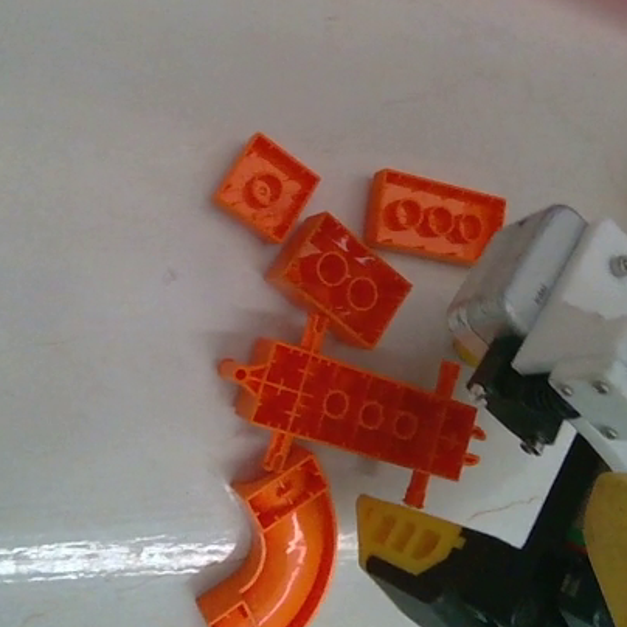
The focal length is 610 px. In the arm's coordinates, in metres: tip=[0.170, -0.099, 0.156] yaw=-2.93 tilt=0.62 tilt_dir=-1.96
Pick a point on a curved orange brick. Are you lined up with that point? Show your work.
Curved orange brick: at (283, 568)
Going straight down, the gripper lands at: (135, 396)
Offset right in the image ≈ 0.053 m
Offset up in the image ≈ -0.068 m
Image right, in the arm's axes = (cos(yaw), sin(yaw)) = (cos(-2.93), sin(-2.93)) = (-0.978, -0.210)
Image up, in the arm's axes = (-sin(yaw), cos(yaw)) = (0.210, -0.978)
Move = offset right · image right + offset up · image up = 0.053 · (-0.978, -0.210) + (-0.068) · (0.210, -0.978) = (-0.066, 0.055) m
Target = tip + move = (0.170, -0.099) + (-0.066, 0.055) = (0.104, -0.044) m
Distance to move = √((-0.066)² + 0.055²) = 0.086 m
Lined up (within 0.02 m)? 0.086 ≥ 0.02, so no
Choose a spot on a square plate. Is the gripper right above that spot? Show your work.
Square plate: at (266, 188)
Going straight down, the gripper lands at: (135, 396)
Offset right in the image ≈ 0.049 m
Offset up in the image ≈ 0.079 m
Image right, in the arm's axes = (cos(yaw), sin(yaw)) = (cos(-2.93), sin(-2.93)) = (-0.978, -0.210)
Image up, in the arm's axes = (-sin(yaw), cos(yaw)) = (0.210, -0.978)
Move = offset right · image right + offset up · image up = 0.049 · (-0.978, -0.210) + 0.079 · (0.210, -0.978) = (-0.031, -0.088) m
Target = tip + move = (0.170, -0.099) + (-0.031, -0.088) = (0.139, -0.187) m
Distance to move = √((-0.031)² + (-0.088)²) = 0.093 m
Lined up (within 0.02 m)? 0.093 ≥ 0.02, so no
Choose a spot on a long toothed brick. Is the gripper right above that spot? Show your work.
Long toothed brick: at (356, 408)
Going straight down, the gripper lands at: (135, 396)
Offset right in the image ≈ 0.079 m
Offset up in the image ≈ -0.007 m
Image right, in the arm's axes = (cos(yaw), sin(yaw)) = (cos(-2.93), sin(-2.93)) = (-0.978, -0.210)
Image up, in the arm's axes = (-sin(yaw), cos(yaw)) = (0.210, -0.978)
Move = offset right · image right + offset up · image up = 0.079 · (-0.978, -0.210) + (-0.007) · (0.210, -0.978) = (-0.079, -0.010) m
Target = tip + move = (0.170, -0.099) + (-0.079, -0.010) = (0.091, -0.109) m
Distance to move = √((-0.079)² + (-0.010)²) = 0.080 m
Lined up (within 0.02 m)? 0.080 ≥ 0.02, so no
